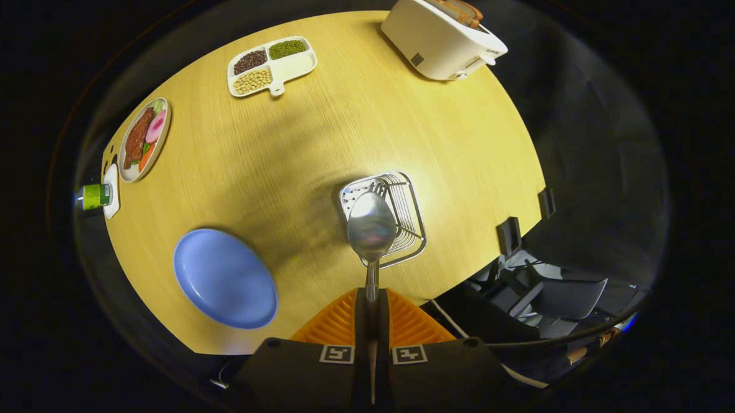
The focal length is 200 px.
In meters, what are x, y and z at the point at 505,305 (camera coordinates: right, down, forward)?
(0.681, 0.558, 0.722)

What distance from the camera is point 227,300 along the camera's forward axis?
0.841 feet

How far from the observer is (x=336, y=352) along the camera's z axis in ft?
0.197

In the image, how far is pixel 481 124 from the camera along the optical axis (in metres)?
0.323

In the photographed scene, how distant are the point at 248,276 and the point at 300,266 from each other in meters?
0.091

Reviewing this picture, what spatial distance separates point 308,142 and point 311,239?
0.162 m

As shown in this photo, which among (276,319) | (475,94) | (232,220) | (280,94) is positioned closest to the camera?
(280,94)

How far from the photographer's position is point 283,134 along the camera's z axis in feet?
0.875

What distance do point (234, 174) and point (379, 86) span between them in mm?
281

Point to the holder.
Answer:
[402,214]

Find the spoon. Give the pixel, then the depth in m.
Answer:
(371, 230), 0.151 m

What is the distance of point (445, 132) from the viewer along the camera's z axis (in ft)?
1.021

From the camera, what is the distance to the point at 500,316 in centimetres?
29.1

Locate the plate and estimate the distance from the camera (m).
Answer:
[224, 278], 0.256 m

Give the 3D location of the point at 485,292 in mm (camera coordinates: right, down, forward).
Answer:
(623, 518, 857)

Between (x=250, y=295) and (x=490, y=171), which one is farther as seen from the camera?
(x=490, y=171)

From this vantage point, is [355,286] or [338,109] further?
[355,286]

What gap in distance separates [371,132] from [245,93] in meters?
0.221

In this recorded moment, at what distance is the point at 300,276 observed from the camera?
287 millimetres

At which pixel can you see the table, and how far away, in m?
(358, 111), 0.284 m

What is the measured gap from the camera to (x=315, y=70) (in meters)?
0.263
